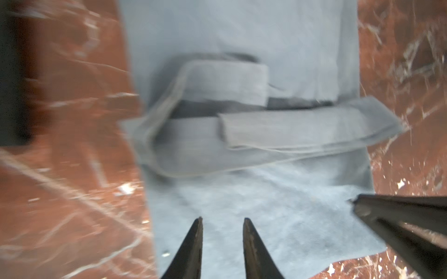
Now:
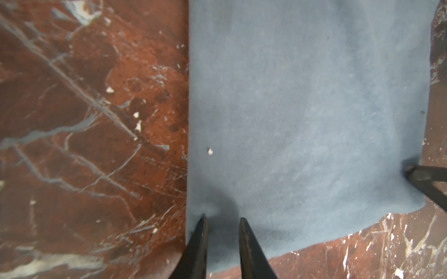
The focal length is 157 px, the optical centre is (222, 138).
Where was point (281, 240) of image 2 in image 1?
out of view
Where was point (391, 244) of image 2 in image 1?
[380, 274]
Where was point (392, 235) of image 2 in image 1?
[380, 266]
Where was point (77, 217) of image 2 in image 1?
out of view
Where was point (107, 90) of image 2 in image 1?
[143, 221]
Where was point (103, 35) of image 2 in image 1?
[137, 195]
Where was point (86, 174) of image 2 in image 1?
[139, 267]
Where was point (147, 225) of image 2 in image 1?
out of view
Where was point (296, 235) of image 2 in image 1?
out of view
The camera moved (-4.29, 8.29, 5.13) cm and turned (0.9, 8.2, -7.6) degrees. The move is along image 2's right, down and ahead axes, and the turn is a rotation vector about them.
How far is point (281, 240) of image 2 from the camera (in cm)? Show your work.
In image 1: out of view, so can't triangulate
Depth by eye ≈ 11.6 cm
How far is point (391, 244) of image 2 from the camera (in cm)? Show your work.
In image 1: (380, 274)
Lens distortion: small, but non-square pixels can throw off triangulation
Depth by eye ≈ 18.6 cm
